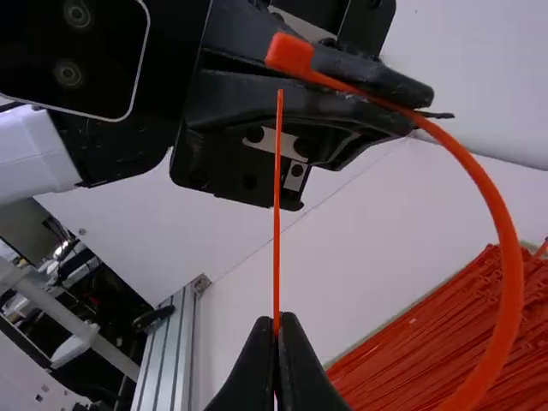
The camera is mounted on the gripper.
### Which sits in front relative to the camera, the point at [310, 395] or the point at [21, 362]?
Options: the point at [21, 362] | the point at [310, 395]
the point at [310, 395]

